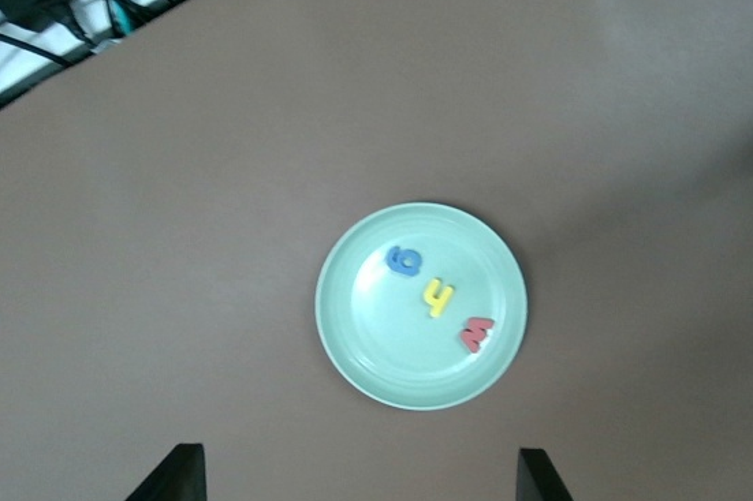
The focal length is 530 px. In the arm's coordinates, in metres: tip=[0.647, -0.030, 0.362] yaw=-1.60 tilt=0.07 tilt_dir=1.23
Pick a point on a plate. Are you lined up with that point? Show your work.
Plate: pixel (421, 288)
Where the gripper would land: (411, 313)
Offset right in the picture ≈ 0.010 m
Offset up in the picture ≈ 0.024 m
Picture right, in the arm's axes = (cos(yaw), sin(yaw)) = (cos(-1.60), sin(-1.60)) = (-0.029, -1.000)
Picture up, in the arm's axes = (-sin(yaw), cos(yaw)) = (1.000, -0.029)
Move = offset right × picture right + offset up × picture up = 0.010 × (-0.029, -1.000) + 0.024 × (1.000, -0.029) = (0.024, -0.011) m
Target = tip + move = (0.647, -0.030) + (0.024, -0.011) = (0.671, -0.041) m
Distance to move = √(0.024² + (-0.011)²) = 0.026 m
Lined up (within 0.02 m)? 0.026 ≥ 0.02, so no
